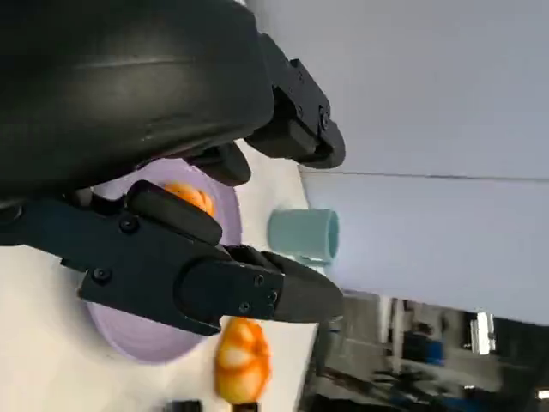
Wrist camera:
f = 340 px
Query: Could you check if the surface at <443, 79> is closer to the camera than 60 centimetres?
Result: Yep
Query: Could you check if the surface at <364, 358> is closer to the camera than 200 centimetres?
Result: Nope
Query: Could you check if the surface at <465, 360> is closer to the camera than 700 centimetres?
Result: Yep
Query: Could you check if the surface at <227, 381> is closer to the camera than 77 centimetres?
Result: Yep
